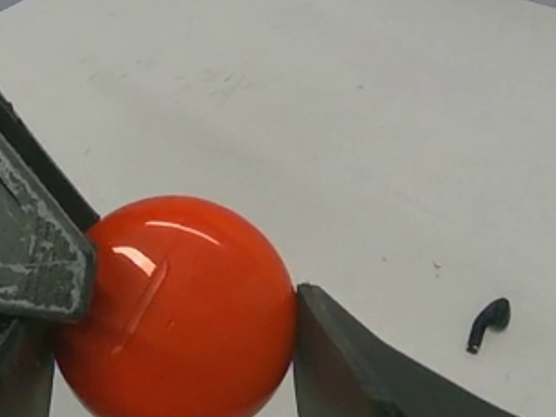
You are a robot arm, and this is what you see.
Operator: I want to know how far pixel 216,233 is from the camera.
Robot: That's 13.5 centimeters.
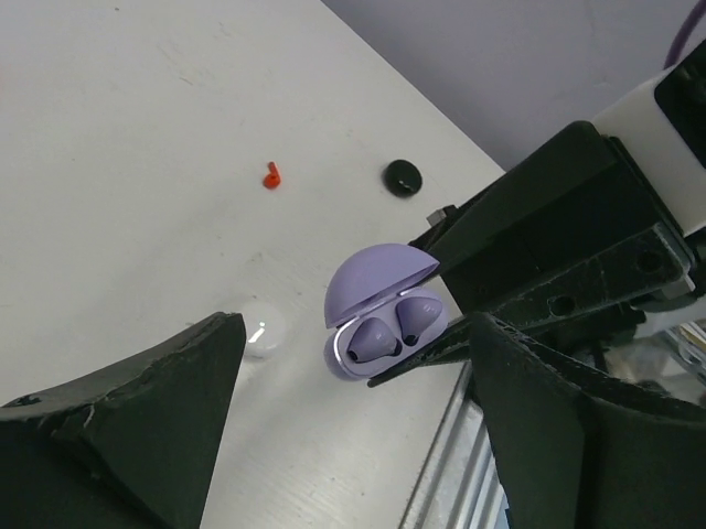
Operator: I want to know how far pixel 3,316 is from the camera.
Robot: That's 28.9 centimeters.
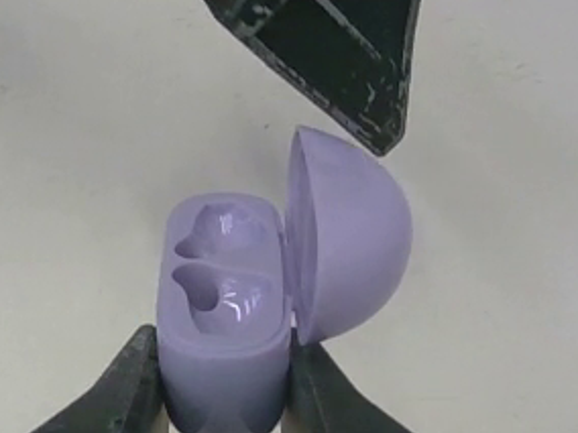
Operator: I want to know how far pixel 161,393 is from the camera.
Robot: That's 11.8 centimeters.
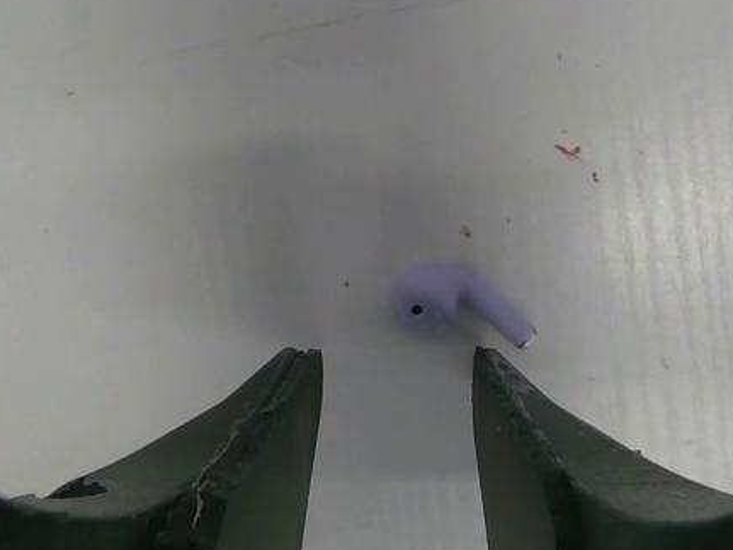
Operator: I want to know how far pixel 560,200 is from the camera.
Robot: That's 14.0 centimeters.
